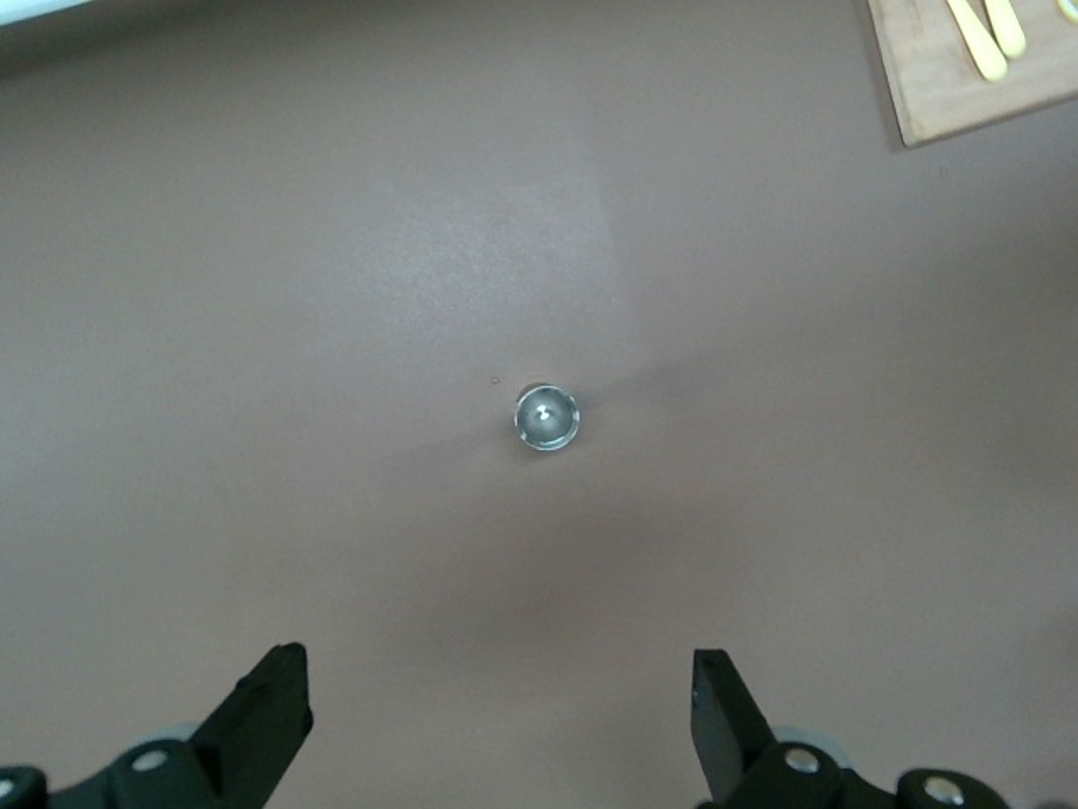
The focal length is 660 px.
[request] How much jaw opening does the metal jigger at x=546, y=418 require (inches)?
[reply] Roughly 2.3 inches.
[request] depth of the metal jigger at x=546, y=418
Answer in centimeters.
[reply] About 58.2 centimeters from the camera.
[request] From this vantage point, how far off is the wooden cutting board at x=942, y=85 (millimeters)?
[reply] I'd estimate 564 millimeters.
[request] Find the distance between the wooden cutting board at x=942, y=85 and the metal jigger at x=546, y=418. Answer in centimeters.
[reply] That's roughly 45.2 centimeters.
